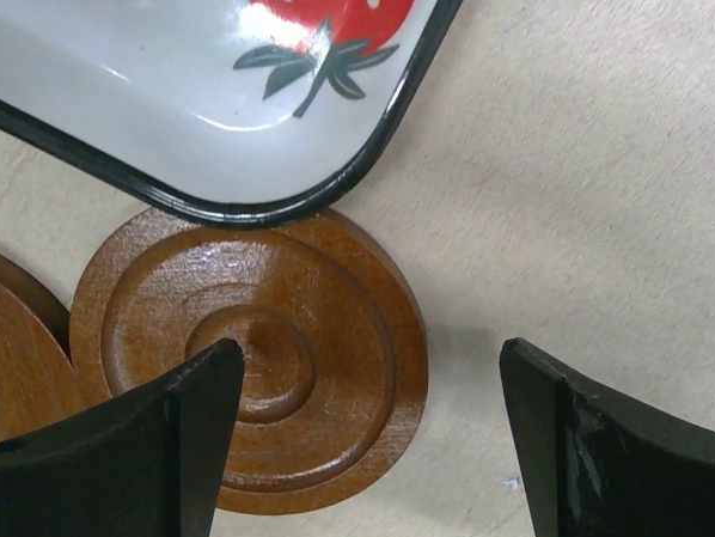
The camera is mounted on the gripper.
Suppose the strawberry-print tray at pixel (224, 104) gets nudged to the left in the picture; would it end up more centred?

no

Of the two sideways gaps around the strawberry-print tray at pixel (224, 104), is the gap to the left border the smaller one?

yes

